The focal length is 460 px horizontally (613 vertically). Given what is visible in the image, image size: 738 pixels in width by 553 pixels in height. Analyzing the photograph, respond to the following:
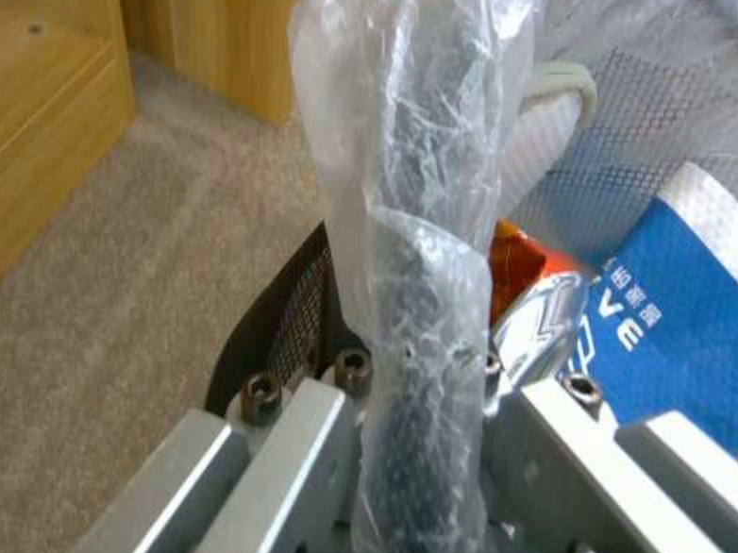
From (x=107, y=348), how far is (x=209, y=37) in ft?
1.036

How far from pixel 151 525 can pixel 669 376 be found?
19.3 cm

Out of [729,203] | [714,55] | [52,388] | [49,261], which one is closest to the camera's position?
[714,55]

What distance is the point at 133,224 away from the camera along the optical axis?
0.492 m

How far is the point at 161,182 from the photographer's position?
1.728 feet

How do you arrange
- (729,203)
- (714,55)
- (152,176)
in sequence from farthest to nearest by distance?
(152,176) > (729,203) > (714,55)

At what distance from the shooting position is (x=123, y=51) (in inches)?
19.58

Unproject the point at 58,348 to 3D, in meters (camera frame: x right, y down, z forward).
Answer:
(-0.291, 0.051, 0.413)

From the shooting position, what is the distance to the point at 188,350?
17.50 inches

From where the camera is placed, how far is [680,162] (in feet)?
0.613

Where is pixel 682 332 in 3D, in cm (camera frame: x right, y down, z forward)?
(12.3, 1.6, 18.5)

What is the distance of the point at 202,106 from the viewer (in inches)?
23.54

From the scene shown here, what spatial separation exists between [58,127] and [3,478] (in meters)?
0.252

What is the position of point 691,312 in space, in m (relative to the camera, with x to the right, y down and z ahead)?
(0.126, 0.011, 0.185)

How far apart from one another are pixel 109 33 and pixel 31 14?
86 millimetres

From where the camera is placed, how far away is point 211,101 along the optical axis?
1.986ft

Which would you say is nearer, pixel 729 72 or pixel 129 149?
pixel 729 72

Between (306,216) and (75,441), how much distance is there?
0.969 ft

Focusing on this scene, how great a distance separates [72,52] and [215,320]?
261mm

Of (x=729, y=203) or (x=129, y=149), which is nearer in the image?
(x=729, y=203)

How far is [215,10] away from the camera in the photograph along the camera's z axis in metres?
0.539

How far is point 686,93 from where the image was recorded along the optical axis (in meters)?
0.165

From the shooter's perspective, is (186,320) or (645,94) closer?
(645,94)
